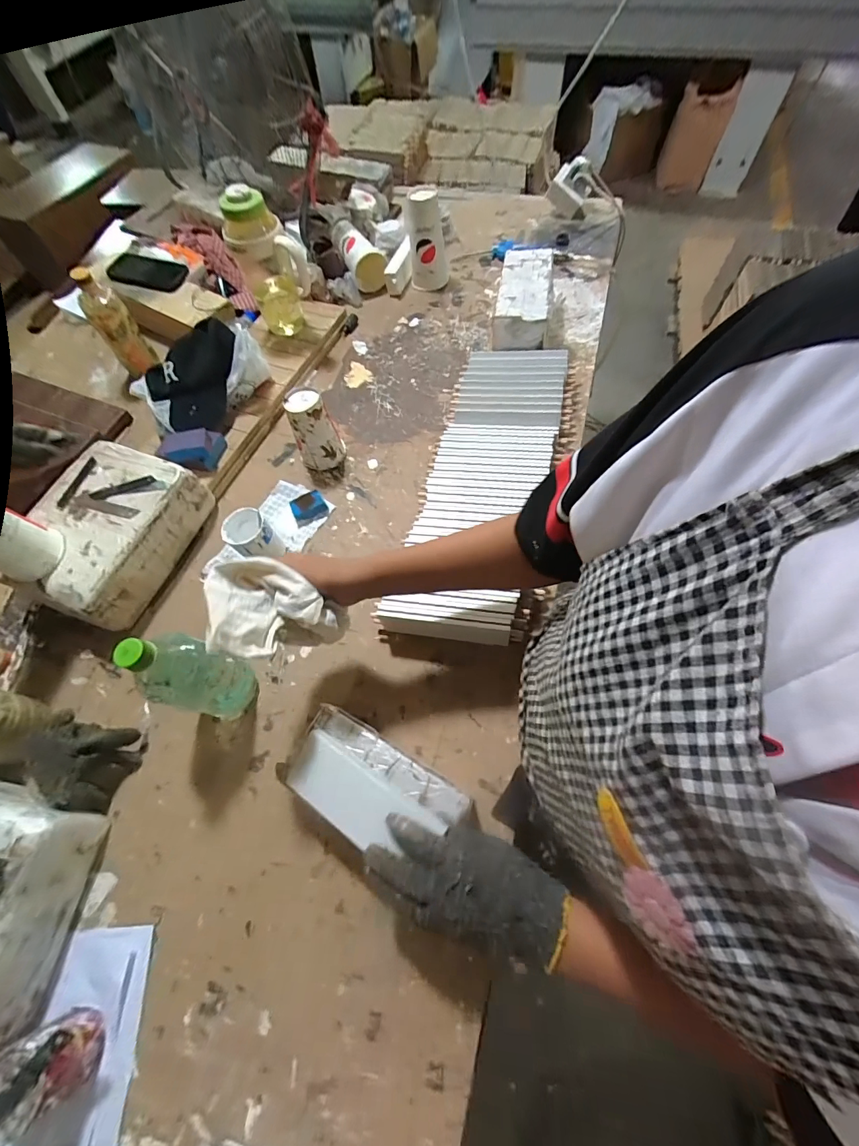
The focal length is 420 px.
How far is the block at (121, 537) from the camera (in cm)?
65.6
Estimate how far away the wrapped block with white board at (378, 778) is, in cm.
45.4
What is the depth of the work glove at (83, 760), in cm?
52.7
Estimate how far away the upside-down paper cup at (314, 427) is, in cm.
72.2
